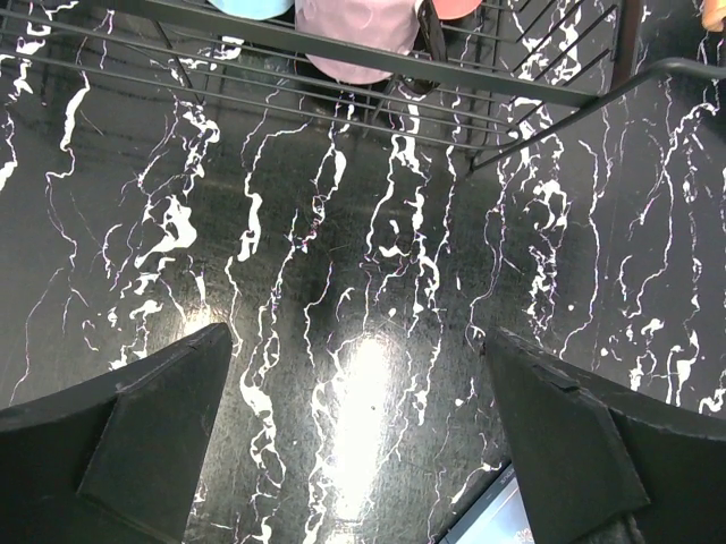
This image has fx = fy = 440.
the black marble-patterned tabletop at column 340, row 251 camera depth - 0.345 meters.
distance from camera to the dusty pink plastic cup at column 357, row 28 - 0.269 meters.
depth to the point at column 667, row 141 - 0.398 meters.
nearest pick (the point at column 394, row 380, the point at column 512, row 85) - The point at column 512, row 85.
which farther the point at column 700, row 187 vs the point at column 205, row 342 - The point at column 700, row 187.
